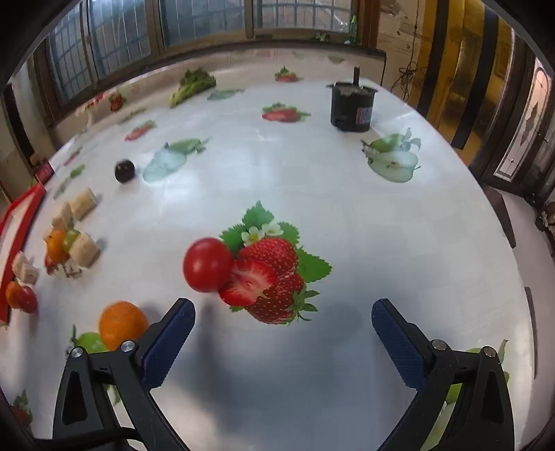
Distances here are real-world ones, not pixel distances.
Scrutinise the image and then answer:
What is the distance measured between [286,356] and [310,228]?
3.58 inches

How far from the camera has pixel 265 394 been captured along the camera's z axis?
0.308ft

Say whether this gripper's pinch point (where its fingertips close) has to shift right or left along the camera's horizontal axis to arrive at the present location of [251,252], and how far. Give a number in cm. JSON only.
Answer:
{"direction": "left", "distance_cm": 2.3}

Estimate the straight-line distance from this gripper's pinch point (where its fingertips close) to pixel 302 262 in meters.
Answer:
0.03

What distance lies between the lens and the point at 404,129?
215 millimetres

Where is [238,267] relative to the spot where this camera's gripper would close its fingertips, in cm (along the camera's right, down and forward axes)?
(-3.1, -1.7, 1.0)

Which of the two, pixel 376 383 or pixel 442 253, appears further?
pixel 442 253

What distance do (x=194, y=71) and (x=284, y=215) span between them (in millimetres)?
542

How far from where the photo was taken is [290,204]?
0.564 feet

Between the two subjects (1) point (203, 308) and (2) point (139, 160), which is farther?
(2) point (139, 160)

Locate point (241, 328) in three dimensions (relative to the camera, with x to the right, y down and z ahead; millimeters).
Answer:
(-25, 53, 117)

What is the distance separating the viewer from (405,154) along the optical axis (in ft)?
0.66

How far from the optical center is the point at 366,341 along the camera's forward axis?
0.356 ft

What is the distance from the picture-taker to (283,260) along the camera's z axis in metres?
0.14

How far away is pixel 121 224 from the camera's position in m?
0.17

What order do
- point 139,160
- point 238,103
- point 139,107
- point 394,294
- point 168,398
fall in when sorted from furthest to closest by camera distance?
point 139,107 → point 238,103 → point 139,160 → point 394,294 → point 168,398

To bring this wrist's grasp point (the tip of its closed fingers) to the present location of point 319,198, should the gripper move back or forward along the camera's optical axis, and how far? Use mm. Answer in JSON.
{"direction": "forward", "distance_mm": 47}

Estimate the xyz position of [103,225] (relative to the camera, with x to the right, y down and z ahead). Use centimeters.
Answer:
(-19.0, -1.4, 16.7)

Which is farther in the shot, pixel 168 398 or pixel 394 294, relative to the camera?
pixel 394 294

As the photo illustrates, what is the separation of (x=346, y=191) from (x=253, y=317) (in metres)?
0.13

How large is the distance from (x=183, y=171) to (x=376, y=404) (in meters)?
0.26

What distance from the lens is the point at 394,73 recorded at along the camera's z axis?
2.838 ft

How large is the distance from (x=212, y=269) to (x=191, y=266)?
1.2 centimetres

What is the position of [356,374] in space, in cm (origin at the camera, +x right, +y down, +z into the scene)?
(4.2, 7.6, 9.8)

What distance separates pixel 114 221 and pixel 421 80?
148.0 centimetres

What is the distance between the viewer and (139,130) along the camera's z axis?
0.30m

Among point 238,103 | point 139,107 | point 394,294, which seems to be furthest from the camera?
point 139,107
